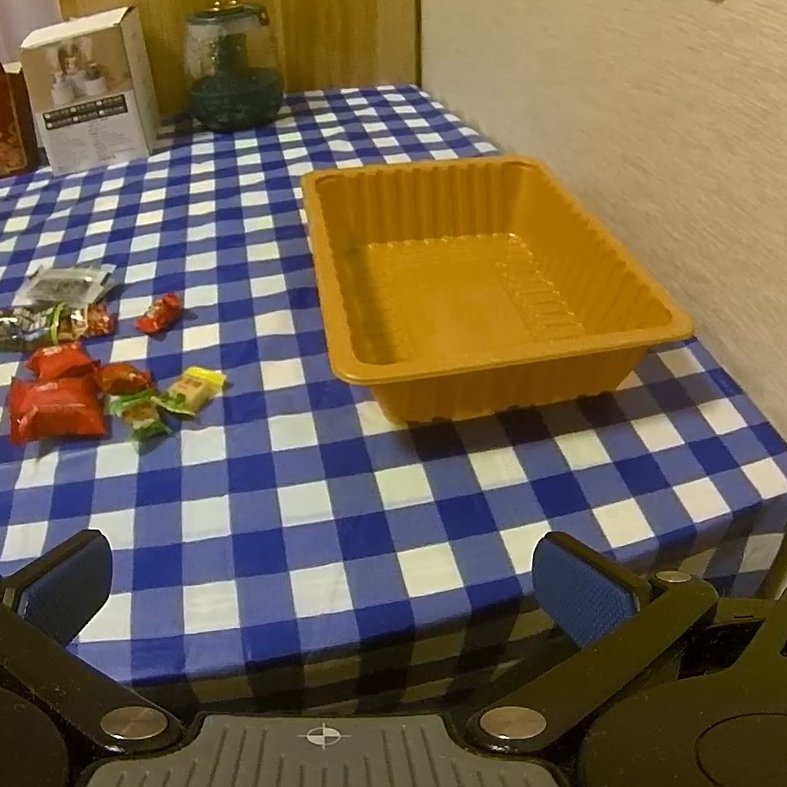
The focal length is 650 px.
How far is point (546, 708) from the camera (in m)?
0.059
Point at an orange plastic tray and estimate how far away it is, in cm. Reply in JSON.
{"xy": [470, 288], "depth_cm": 49.1}
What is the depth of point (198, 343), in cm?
46.5
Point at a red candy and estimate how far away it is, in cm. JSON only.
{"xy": [53, 409], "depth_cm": 38.6}
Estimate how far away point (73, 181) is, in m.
0.729
